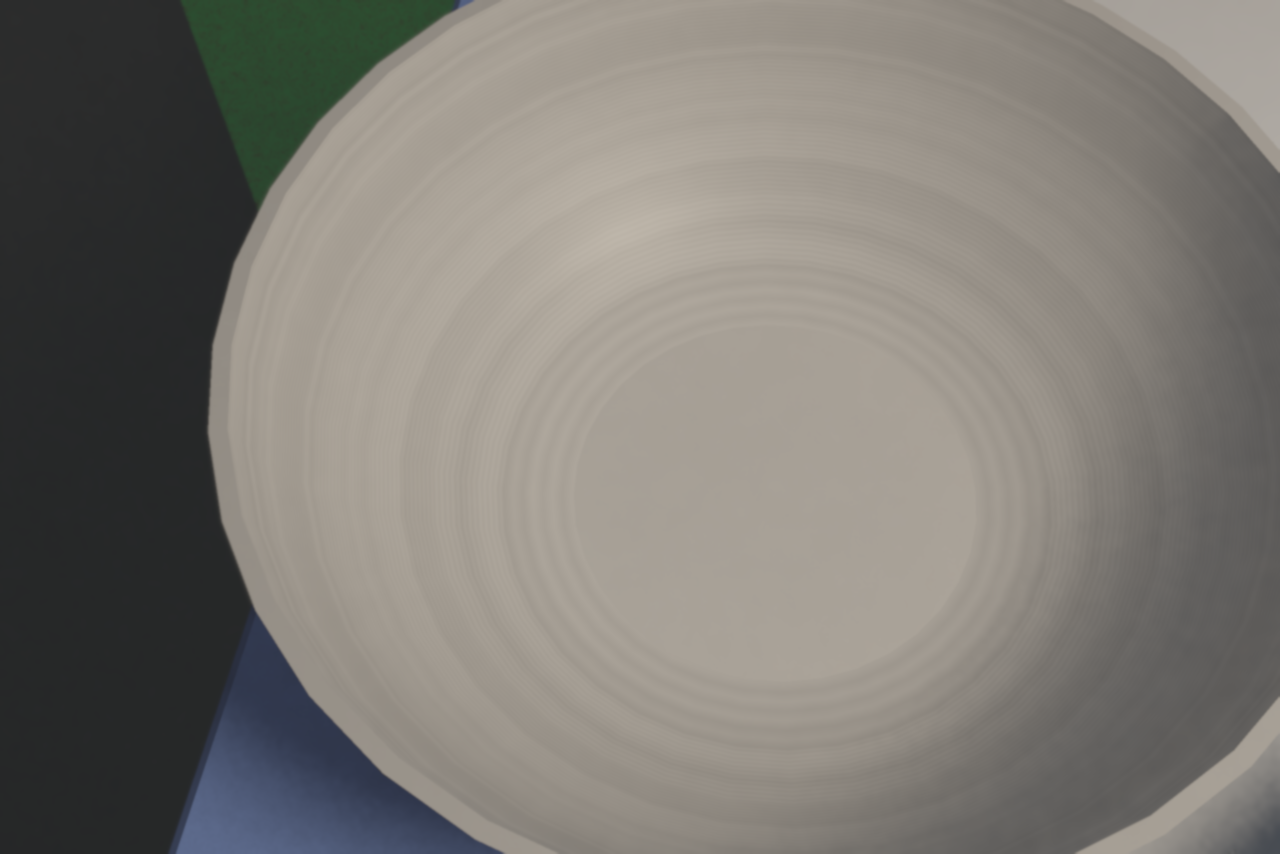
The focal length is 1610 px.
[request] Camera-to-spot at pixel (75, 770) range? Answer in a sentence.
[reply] Seen from the camera, the spot at pixel (75, 770) lies at a depth of 69.6 centimetres.
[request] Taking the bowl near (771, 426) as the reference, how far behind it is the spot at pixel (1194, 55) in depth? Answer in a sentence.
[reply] Subtracting the depth of the bowl near (771, 426) from that of the spot at pixel (1194, 55) gives 5.0 centimetres.
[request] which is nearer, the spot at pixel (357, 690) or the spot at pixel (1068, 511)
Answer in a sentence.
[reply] Checking the spot at pixel (357, 690) against the spot at pixel (1068, 511), the one with less depth is the spot at pixel (357, 690).
